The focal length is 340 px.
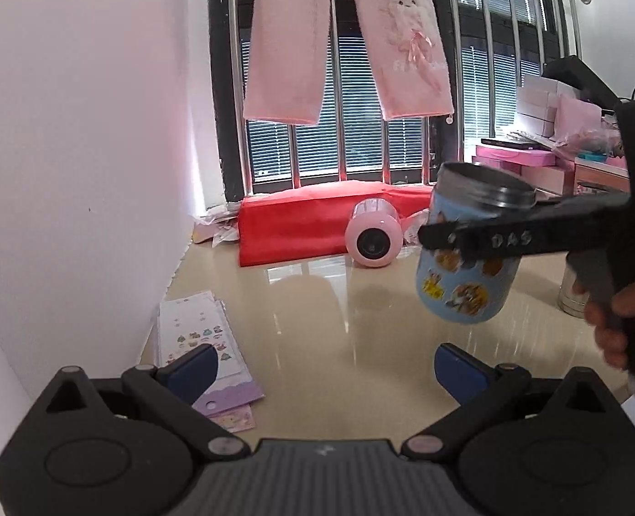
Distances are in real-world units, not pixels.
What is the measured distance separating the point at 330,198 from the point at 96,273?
19.97 inches

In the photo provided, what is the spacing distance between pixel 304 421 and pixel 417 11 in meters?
0.938

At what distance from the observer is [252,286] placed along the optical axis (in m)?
0.469

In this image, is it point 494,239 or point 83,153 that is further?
point 83,153

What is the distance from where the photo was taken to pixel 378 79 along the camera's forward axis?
0.792m

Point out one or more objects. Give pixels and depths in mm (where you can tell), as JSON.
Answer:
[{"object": "cup", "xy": [465, 273], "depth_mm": 219}, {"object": "steel can", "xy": [573, 291]}, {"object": "red cloth", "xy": [301, 223], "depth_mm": 647}, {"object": "beige table", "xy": [329, 323], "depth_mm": 367}]

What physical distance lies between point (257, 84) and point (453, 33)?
0.633m

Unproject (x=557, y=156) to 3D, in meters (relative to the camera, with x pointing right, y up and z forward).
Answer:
(0.646, 0.279, 0.725)

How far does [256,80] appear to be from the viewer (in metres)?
0.757

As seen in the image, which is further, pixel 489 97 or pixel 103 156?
pixel 489 97

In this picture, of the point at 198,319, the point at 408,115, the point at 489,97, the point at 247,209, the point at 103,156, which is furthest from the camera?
the point at 489,97

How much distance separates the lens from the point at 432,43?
727 mm

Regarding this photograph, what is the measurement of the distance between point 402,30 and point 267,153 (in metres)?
0.525

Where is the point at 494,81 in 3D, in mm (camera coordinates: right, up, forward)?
(577, 586, 904)

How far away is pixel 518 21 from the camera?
0.872m

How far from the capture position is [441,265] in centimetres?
23.1

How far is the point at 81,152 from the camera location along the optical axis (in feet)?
0.804

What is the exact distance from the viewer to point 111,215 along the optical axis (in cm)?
31.1
